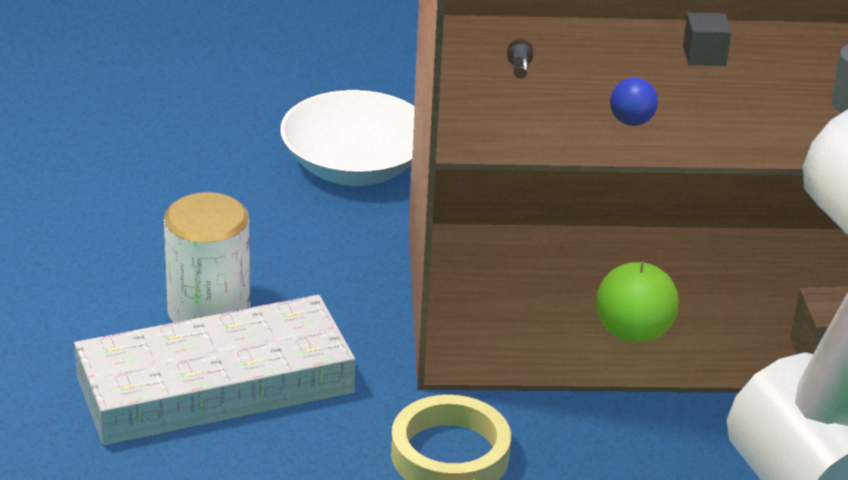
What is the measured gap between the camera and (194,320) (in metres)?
1.765

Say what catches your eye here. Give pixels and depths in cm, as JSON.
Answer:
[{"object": "can", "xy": [206, 256], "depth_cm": 175.6}, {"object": "cube", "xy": [707, 39], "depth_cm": 175.6}]

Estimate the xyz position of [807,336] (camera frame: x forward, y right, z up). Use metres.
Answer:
(1.784, 0.338, -0.085)

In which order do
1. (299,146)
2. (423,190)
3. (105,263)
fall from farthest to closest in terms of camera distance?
(299,146)
(105,263)
(423,190)

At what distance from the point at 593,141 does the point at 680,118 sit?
0.086 m

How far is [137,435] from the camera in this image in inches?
66.60

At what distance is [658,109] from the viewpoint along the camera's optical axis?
1.709 meters

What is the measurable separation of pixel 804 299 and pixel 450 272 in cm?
33.0

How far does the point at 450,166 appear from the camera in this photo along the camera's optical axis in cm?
162.8

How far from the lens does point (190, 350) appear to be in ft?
5.680

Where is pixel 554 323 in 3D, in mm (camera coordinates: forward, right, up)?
(1838, 119, -76)

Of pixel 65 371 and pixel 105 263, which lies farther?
pixel 105 263

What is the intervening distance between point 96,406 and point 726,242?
25.27 inches

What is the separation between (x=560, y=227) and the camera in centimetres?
196.3

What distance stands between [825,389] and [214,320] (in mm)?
564

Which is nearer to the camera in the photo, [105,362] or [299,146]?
[105,362]

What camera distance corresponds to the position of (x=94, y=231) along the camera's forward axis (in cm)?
193.5

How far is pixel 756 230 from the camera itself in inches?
77.68
